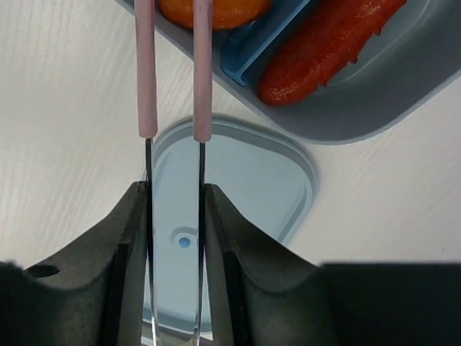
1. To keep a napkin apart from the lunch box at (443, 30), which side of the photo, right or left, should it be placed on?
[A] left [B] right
[A]
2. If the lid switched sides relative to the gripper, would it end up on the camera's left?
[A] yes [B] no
[A]
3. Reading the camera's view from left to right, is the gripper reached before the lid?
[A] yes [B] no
[A]
